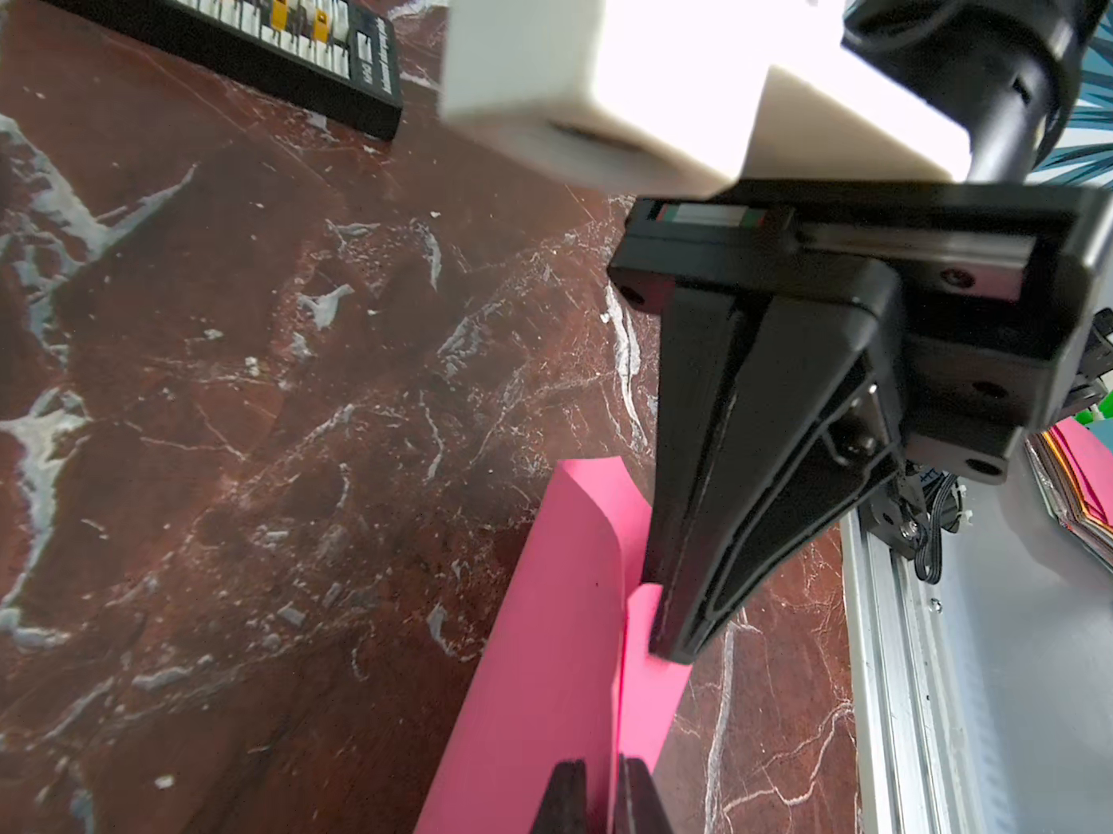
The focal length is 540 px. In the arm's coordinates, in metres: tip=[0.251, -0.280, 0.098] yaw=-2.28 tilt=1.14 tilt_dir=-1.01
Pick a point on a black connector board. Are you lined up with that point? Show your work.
Black connector board: pixel (313, 51)
Going straight down, the gripper lands at: (597, 779)
Offset right in the image: about -0.109 m
Offset up in the image: about 0.270 m
Image right, in the arm's axes = (cos(yaw), sin(yaw)) = (cos(-2.28), sin(-2.28)) = (-0.651, -0.759)
Image up, in the arm's axes = (-sin(yaw), cos(yaw)) = (0.759, -0.651)
Move = offset right * image right + offset up * image up = -0.109 * (-0.651, -0.759) + 0.270 * (0.759, -0.651) = (0.276, -0.093) m
New position = tip + move = (0.251, -0.280) + (0.276, -0.093) = (0.527, -0.373) m
Length of the move = sqrt(0.276^2 + (-0.093)^2) = 0.291 m
Lined up (within 0.02 m)? 0.291 >= 0.02, so no
